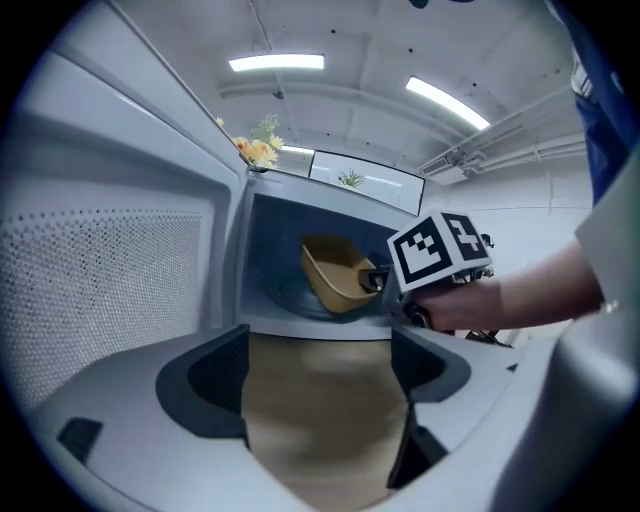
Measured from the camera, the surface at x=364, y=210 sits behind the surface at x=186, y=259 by 0.106 metres.
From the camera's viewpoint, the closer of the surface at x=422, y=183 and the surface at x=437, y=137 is the surface at x=422, y=183.
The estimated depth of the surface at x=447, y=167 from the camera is 2.391 metres.
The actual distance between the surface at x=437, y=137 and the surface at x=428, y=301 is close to 3.799 metres.
